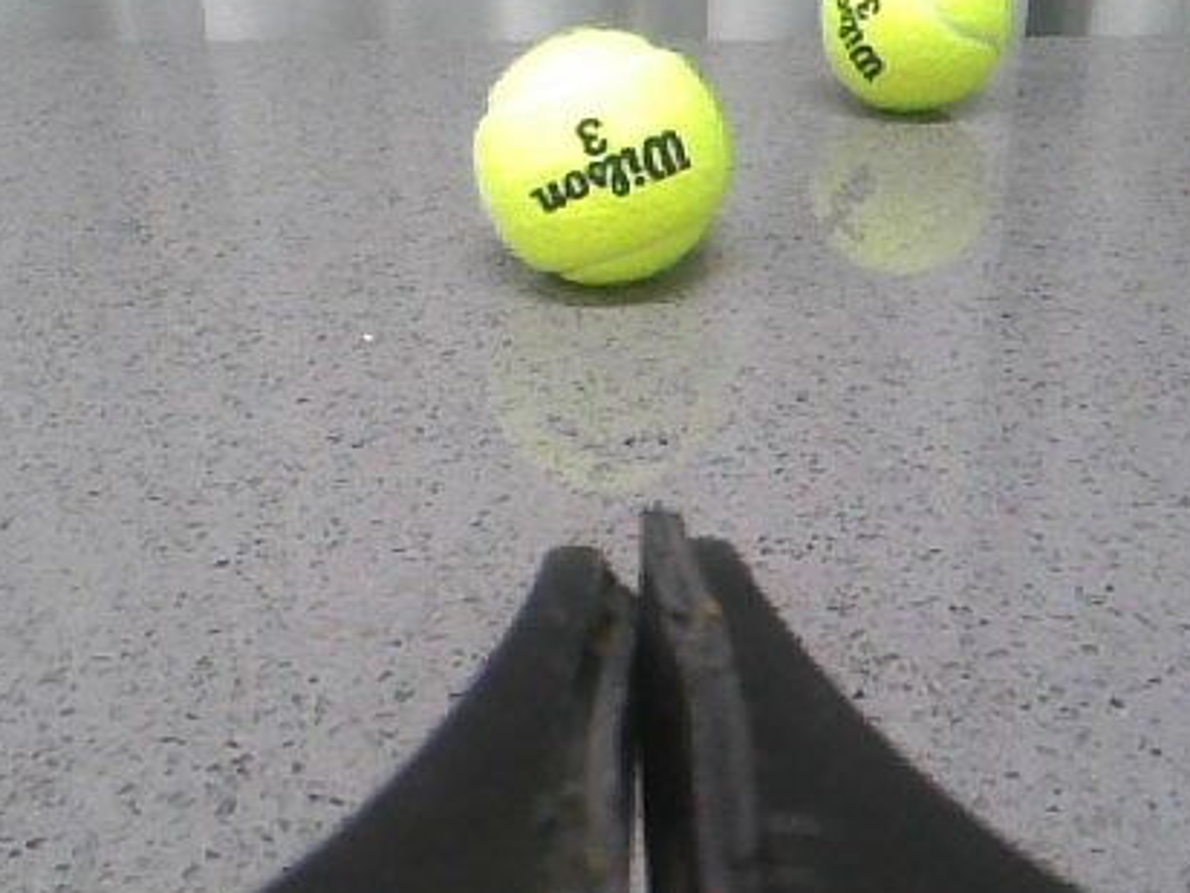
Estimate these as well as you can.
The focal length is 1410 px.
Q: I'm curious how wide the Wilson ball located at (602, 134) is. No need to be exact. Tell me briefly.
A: I'd say 3 inches.
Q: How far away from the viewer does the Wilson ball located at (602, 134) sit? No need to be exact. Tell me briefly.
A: It's about 14 inches away.
